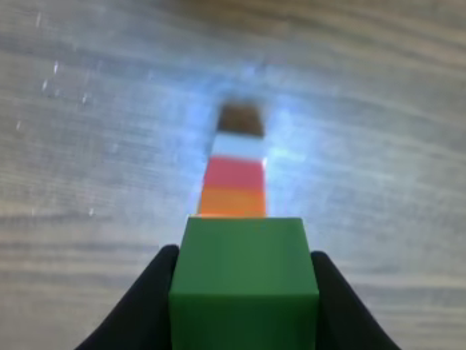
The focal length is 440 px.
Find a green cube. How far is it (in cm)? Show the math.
Location: (242, 289)
Endpoints: (170, 295), (318, 295)
Span in pixels = 318 − 170 = 148 px
Actual span ≈ 2.5 cm
Depth = focal length × actual span / span in pixels = 440 × 2.5 / 148 = 7.4 cm
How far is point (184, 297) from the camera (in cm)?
7.3
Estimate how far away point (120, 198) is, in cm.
23.8
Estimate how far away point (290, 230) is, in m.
0.090
